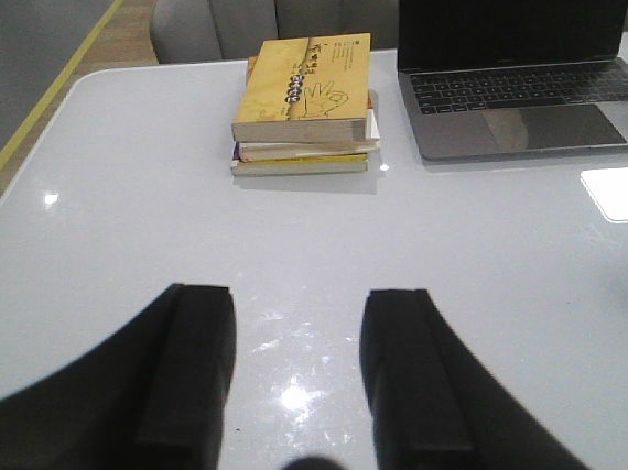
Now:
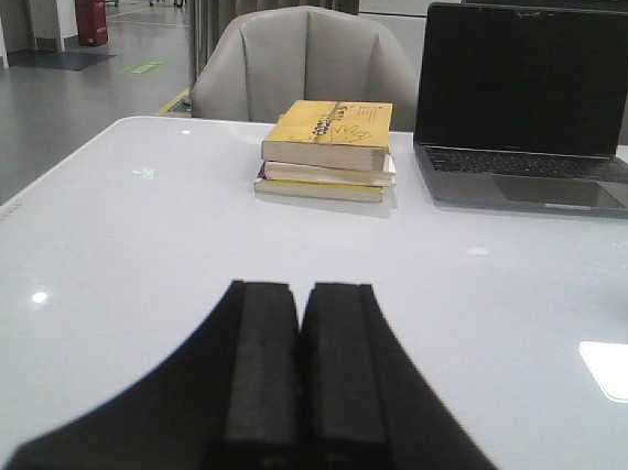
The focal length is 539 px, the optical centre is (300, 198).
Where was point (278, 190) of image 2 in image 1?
[257, 172]
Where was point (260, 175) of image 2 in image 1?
[236, 156]
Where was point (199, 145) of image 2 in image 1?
[168, 109]
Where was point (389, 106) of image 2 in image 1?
[366, 38]
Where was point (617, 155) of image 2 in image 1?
[619, 55]
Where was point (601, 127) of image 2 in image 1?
[603, 26]
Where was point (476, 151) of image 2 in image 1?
[466, 73]
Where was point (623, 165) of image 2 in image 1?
[624, 70]
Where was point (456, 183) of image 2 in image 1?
[445, 130]
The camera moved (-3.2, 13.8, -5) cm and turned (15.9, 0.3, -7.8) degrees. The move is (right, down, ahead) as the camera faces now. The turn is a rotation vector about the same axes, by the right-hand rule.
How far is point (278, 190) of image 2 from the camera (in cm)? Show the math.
Match in image 1: (257, 172)
Lens distortion: small
Corrected for the turn = (257, 172) rotated by (-15.9, -0.3, 7.8) degrees = (247, 317)
Parallax in y = 317 - 190 = 127 px
Pixels from centre = 317 - 198 = 119 px
Depth = (focal length × move down - pixels from centre × move ahead) / parallax = (539 × 13.8 - 119 × (-5)) / 127 = (7438.2 - (-595)) / 127 = 8033.2 / 127 = 63.3 cm
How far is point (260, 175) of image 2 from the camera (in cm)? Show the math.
Match in image 1: (236, 156)
Lens distortion: small
Corrected for the turn = (236, 156) rotated by (-15.9, -0.3, 7.8) degrees = (228, 298)
Parallax in y = 298 - 175 = 123 px
Pixels from centre = 298 - 198 = 100 px
Depth = (focal length × move down - pixels from centre × move ahead) / parallax = (539 × 13.8 - 100 × (-5)) / 123 = (7438.2 - (-500)) / 123 = 7938.2 / 123 = 64.5 cm
